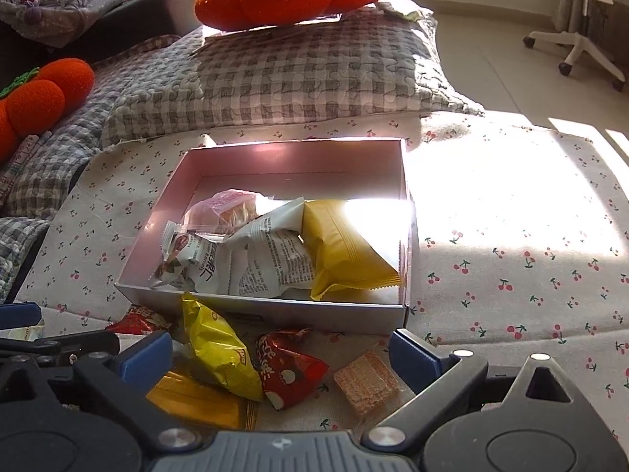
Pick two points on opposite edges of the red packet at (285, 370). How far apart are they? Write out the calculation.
Physical span ~ 5.5 cm
Opposite edges: (257, 341), (310, 396)
Span in pixels = sqrt((310 - 257)**2 + (396 - 341)**2) = 76 px
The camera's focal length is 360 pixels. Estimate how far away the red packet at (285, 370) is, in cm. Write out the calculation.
Depth = focal length * physical span / span in pixels = 360 * 5.5 / 76 = 26.1 cm
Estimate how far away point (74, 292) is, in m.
0.363
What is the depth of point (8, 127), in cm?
46.3
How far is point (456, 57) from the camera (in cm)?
124.5
